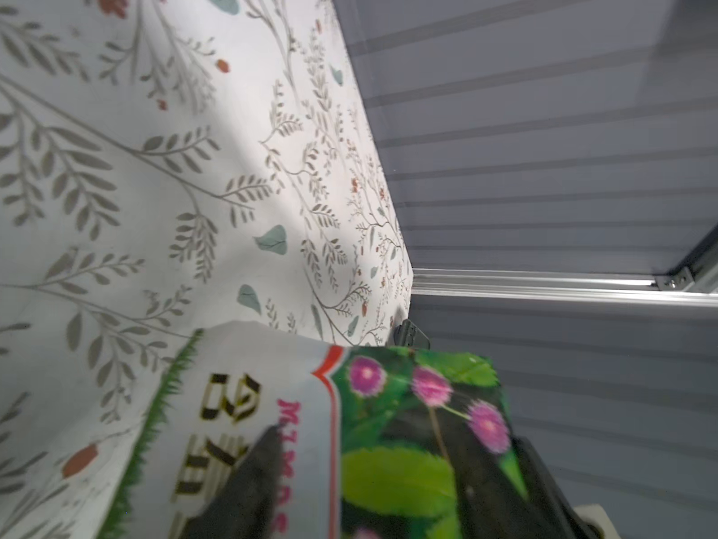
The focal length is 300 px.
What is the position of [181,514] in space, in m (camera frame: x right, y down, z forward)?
(-0.045, 0.058, 0.076)

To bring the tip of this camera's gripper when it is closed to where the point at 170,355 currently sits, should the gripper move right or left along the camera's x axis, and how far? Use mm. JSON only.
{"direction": "left", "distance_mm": 81}

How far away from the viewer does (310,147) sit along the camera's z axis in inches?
9.02

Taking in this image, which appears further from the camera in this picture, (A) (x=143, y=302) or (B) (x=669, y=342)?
(B) (x=669, y=342)

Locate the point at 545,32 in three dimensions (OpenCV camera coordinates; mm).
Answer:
(171, -203, 275)

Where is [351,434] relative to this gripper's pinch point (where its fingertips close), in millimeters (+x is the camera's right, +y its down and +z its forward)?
(-3, 2, 7)

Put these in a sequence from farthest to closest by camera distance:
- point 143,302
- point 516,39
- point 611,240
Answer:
point 611,240, point 516,39, point 143,302

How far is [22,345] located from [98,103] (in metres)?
0.075

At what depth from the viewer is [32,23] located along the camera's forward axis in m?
0.087

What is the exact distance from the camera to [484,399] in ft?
0.413

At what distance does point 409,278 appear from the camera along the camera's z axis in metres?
0.564

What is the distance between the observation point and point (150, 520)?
7.4 centimetres

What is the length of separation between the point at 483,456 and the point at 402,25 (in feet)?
1.144

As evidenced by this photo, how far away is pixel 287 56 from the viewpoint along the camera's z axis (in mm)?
199

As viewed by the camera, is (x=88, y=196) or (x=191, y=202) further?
(x=191, y=202)

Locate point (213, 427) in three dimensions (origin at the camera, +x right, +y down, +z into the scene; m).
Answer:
(-0.043, 0.044, 0.091)

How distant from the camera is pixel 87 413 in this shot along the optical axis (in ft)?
0.335

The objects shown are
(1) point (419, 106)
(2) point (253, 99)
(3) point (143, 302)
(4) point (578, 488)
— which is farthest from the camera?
(4) point (578, 488)

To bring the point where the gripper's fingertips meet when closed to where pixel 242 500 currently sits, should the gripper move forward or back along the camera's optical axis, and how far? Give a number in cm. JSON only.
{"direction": "back", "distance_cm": 2.6}

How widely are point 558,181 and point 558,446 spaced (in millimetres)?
361

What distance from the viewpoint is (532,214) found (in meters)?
0.454

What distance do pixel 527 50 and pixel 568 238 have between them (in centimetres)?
29.3

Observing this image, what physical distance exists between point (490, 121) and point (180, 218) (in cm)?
35.2

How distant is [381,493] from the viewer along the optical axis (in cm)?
9.3

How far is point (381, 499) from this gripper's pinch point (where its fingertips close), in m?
0.017

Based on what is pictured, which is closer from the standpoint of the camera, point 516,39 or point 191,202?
point 191,202

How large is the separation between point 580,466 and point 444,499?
486 mm
